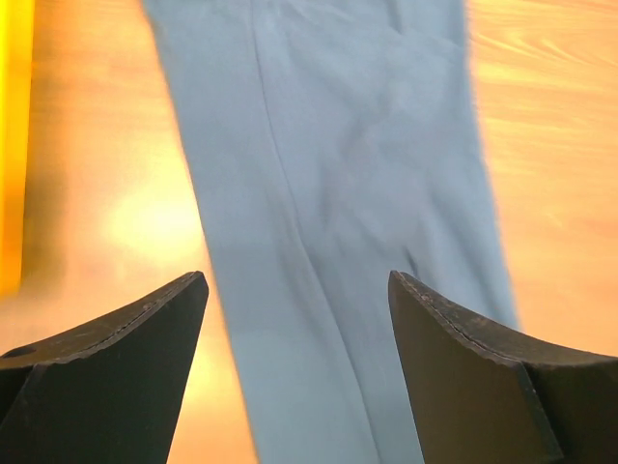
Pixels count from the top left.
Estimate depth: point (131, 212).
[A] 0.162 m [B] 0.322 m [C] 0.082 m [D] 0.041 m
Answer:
B
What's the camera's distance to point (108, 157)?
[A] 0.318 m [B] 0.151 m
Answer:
A
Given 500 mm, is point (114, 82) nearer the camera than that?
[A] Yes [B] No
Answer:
A
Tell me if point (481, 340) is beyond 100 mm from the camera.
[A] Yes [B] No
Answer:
B
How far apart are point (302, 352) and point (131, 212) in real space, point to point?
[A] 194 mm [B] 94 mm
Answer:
A
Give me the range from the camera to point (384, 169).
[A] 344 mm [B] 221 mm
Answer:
A
